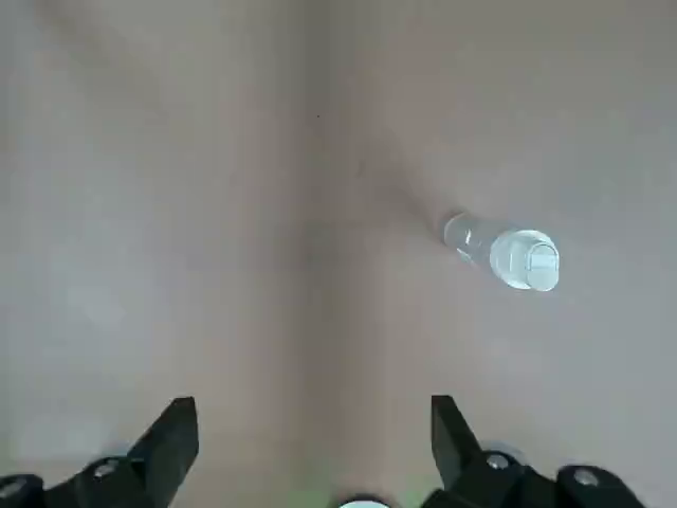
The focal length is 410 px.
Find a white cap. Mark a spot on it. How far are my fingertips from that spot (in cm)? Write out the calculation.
Where the fingertips would meet: at (317, 399), depth ≈ 15.6 cm
White cap: at (525, 256), depth ≈ 38.3 cm
Ahead = object depth − fingertip depth = 38.3 − 15.6 = 22.7 cm
Right of the fingertips ≈ 18.3 cm
Down from the fingertips ≈ -5.4 cm
Straight-line distance = √(ahead² + right² + down²) = √(22.7² + 18.3² + (-5.4)²) = 29.7 cm
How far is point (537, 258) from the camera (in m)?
0.375
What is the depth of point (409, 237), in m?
0.622
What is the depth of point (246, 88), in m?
0.587
